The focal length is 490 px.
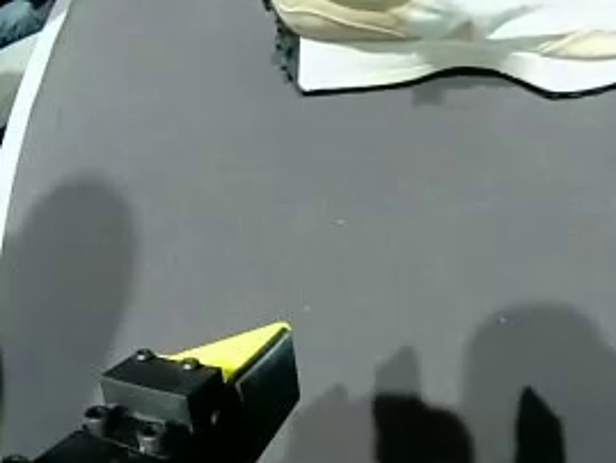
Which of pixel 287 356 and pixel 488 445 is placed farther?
pixel 488 445

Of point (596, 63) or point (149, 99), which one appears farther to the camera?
point (149, 99)

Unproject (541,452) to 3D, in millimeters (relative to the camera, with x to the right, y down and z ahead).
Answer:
(101, 110, 195)

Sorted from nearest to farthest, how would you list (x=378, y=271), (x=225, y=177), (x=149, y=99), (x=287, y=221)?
(x=378, y=271) < (x=287, y=221) < (x=225, y=177) < (x=149, y=99)

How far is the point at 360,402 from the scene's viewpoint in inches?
9.02

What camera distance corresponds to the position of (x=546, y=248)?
22.7cm

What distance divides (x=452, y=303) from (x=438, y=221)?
45 mm

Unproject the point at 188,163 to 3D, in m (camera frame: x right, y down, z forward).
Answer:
(-0.078, -0.040, 0.306)

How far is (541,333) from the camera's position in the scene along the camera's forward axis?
0.214m

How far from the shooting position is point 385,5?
22.1 centimetres

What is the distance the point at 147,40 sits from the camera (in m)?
0.365

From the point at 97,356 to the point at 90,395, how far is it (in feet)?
0.082

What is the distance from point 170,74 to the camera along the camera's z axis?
0.341m

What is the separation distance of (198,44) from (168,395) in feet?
1.046

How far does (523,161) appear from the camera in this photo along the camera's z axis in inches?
9.69

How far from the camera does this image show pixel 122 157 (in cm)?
32.5

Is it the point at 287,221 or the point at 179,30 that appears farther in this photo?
the point at 179,30

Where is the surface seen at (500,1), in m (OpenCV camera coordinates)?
(0.091, -0.115, 0.208)

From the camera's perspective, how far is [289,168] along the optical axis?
0.933 feet

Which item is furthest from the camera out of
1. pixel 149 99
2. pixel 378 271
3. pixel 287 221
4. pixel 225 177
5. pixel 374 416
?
pixel 149 99

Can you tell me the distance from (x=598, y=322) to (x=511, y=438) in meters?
0.073

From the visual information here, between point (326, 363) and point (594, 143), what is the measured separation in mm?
192

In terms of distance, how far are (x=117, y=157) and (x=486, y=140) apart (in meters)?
0.248
